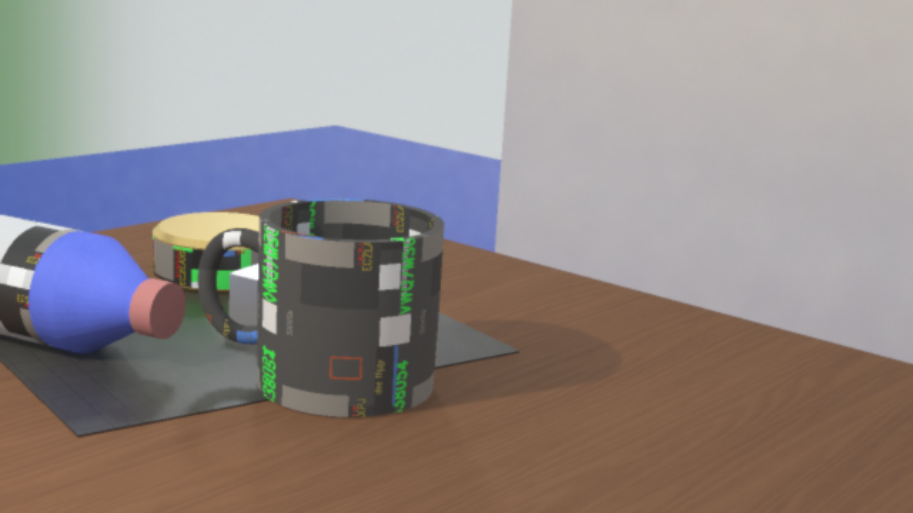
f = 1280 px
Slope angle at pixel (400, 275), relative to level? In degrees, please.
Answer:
roughly 90 degrees
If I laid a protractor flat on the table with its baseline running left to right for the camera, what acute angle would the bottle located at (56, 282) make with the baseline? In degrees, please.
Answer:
roughly 26 degrees
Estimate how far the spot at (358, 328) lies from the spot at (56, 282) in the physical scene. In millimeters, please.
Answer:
roughly 165 millimetres
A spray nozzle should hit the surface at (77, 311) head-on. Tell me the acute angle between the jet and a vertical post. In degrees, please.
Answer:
roughly 89 degrees
